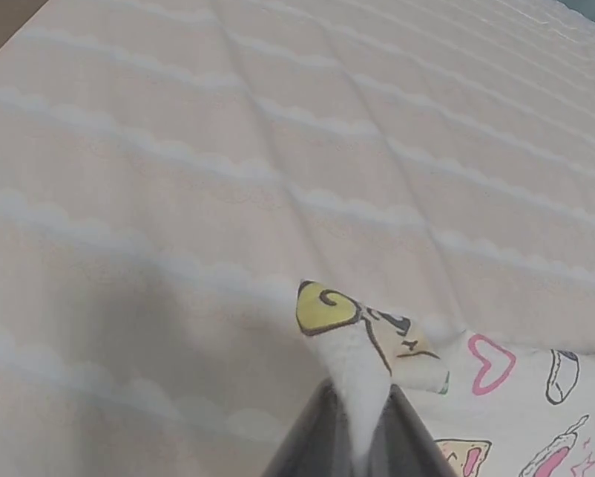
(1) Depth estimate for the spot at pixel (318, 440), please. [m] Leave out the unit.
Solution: 0.072
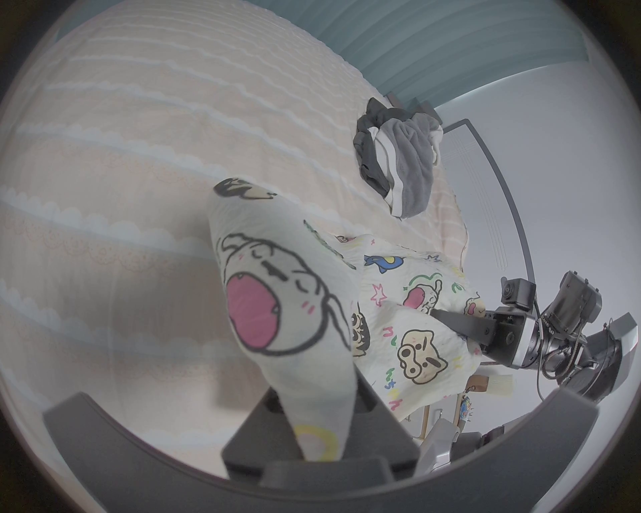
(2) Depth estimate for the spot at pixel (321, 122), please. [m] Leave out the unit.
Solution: 0.268
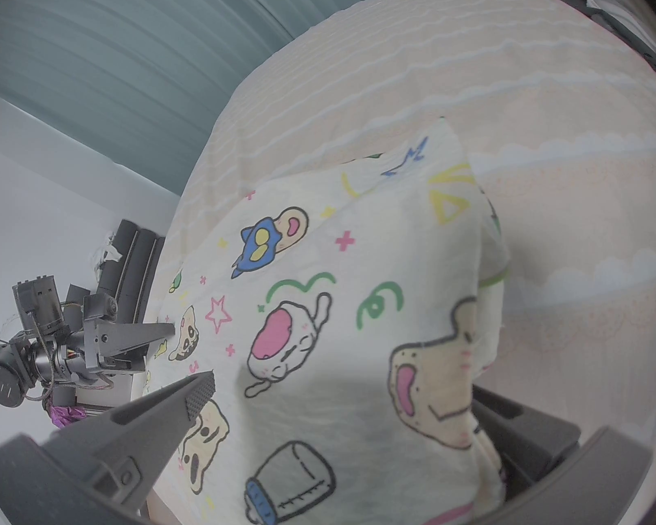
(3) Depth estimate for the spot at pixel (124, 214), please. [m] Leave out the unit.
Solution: 1.264
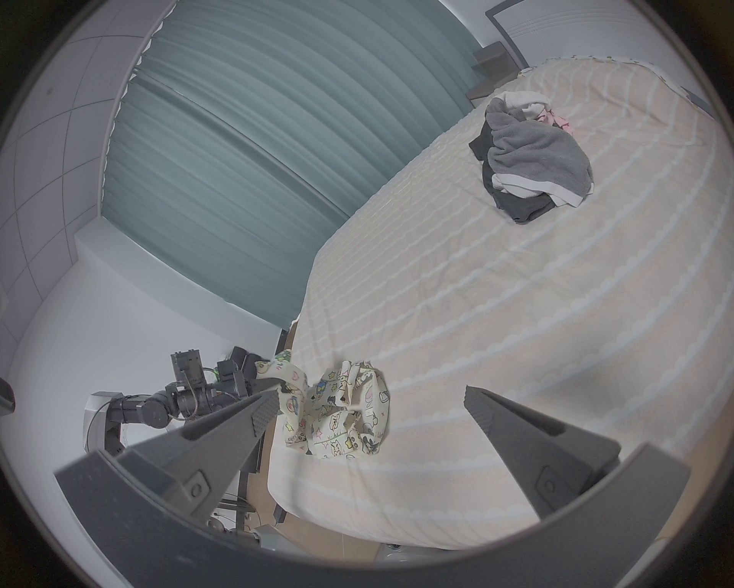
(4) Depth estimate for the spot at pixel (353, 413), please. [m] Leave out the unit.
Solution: 0.368
